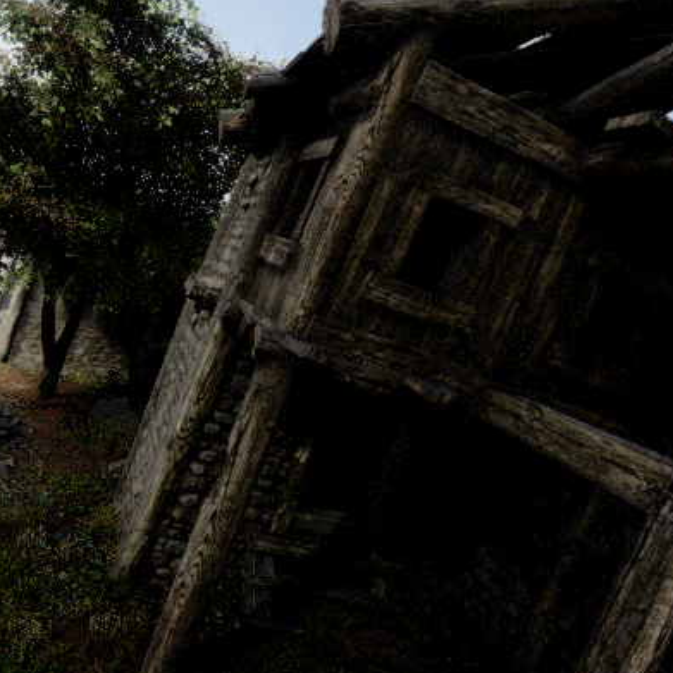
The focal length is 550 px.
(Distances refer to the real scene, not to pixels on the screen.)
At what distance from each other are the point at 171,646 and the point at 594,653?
388 centimetres

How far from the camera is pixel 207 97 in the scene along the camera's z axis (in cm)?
1340

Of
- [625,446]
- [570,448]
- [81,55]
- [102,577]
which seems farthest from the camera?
[81,55]

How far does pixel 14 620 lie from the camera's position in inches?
241

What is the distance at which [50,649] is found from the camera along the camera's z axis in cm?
598

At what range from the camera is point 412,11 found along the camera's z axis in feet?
17.2

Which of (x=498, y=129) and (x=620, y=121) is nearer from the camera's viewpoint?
(x=620, y=121)

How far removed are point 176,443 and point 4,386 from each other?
13.3 metres

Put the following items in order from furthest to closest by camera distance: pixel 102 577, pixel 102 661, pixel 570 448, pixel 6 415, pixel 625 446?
pixel 6 415, pixel 102 577, pixel 102 661, pixel 570 448, pixel 625 446

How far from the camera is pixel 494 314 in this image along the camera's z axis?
6.39 metres

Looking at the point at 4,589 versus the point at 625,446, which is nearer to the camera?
the point at 625,446

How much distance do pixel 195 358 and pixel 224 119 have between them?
4241 millimetres

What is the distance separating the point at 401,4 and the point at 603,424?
5.18m

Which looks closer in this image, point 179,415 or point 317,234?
point 317,234

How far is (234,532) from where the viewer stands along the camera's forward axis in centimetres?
560

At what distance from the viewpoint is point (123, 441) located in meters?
13.6

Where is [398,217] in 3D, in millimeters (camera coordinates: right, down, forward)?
(583, -1203, 5753)

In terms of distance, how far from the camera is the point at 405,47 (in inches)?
213

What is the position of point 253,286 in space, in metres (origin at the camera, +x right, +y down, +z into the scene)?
(-1.14, -0.66, 7.28)

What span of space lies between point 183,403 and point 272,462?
164 centimetres

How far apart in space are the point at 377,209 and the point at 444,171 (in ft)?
2.65

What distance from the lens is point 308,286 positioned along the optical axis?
5558 mm

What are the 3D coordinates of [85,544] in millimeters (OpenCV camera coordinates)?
(-4150, 3429, 8515)
